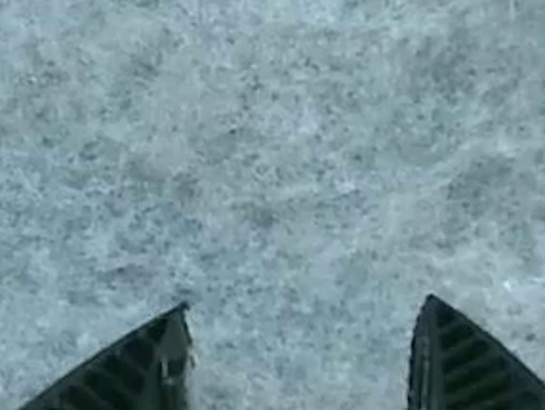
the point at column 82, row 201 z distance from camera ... 13 cm
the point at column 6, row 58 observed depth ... 13 cm
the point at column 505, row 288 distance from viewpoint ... 13 cm
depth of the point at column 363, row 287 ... 13 cm
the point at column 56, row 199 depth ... 13 cm
